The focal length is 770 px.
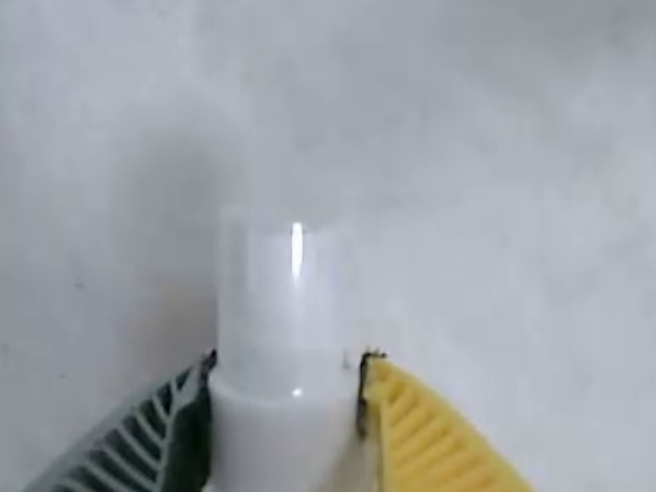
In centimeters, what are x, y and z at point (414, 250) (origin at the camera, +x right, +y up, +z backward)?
(1.6, -0.1, -13.9)

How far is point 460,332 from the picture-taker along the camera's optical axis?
0.139 meters

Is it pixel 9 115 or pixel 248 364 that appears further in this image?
pixel 9 115

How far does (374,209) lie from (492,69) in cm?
3.2

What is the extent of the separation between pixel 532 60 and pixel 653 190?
0.099ft

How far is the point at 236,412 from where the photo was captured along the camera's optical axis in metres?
0.117

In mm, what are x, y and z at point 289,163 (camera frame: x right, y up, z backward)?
(-7, 15, -141)

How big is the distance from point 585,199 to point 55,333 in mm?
101

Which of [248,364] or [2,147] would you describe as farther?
[2,147]

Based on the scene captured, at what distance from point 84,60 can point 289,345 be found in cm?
7.0

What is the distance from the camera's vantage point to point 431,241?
0.139 meters

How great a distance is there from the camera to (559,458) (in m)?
0.138

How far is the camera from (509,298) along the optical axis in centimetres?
13.7

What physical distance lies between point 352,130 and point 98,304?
0.193 ft

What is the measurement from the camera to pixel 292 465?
119mm

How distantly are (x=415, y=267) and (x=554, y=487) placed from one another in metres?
0.046

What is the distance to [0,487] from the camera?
0.152m

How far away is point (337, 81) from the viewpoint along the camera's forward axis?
0.457ft

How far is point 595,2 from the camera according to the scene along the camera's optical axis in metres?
0.134

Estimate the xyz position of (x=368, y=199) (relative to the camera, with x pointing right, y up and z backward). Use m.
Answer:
(0.007, 0.008, -0.140)
